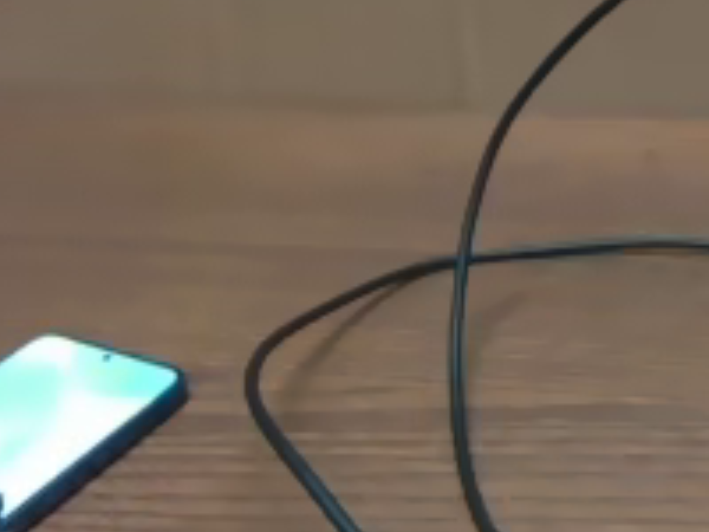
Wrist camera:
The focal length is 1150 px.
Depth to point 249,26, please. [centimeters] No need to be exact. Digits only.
68
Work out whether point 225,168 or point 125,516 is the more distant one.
point 225,168
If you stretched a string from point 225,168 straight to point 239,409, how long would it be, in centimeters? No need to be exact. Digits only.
21
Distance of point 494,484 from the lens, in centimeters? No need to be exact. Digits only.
38
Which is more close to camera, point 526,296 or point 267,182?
point 526,296
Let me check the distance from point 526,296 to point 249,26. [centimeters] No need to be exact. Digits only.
28
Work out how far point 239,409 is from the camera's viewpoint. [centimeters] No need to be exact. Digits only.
44
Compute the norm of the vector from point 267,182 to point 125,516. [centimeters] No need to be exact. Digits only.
24
